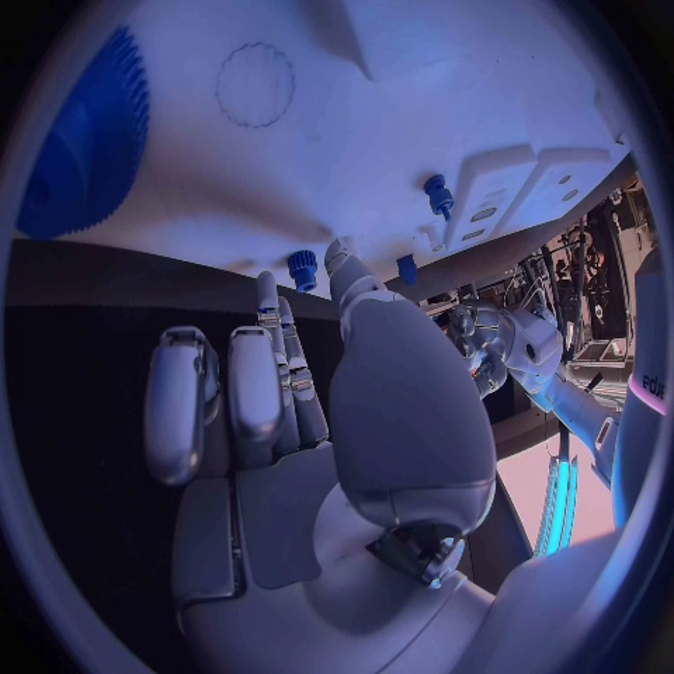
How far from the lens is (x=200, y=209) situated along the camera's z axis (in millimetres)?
66

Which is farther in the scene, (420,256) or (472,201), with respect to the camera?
(420,256)

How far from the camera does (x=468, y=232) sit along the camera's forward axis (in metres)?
0.146

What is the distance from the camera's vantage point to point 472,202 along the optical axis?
10.0cm

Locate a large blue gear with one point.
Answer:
(84, 141)

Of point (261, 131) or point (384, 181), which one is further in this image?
point (384, 181)

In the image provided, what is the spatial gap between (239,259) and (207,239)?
3.0 centimetres

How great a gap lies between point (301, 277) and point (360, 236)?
5.2cm

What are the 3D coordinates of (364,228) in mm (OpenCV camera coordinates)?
(23, -63, 127)

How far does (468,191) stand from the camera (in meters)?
0.089

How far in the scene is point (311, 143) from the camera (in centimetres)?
5.8

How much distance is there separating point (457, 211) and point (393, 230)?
0.174 ft

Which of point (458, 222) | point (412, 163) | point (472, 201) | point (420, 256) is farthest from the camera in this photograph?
point (420, 256)

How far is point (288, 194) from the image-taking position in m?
0.080

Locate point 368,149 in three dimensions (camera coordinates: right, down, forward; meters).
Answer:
(0.016, -0.065, 0.066)

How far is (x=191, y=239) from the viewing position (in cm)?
7.9

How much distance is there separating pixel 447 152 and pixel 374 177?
4.2 centimetres

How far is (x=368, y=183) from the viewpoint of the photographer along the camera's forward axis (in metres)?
0.086
